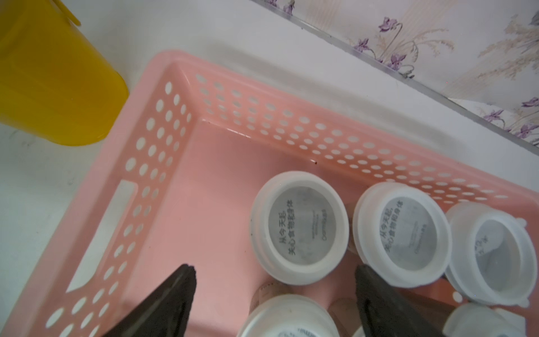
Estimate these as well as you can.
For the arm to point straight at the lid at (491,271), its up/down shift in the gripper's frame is 4 cm down.
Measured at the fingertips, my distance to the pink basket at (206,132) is 16 cm.
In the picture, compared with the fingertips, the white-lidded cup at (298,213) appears higher.
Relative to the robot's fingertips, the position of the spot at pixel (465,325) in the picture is lower.
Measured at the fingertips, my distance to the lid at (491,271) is 18 cm.
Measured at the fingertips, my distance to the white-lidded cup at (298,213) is 4 cm.
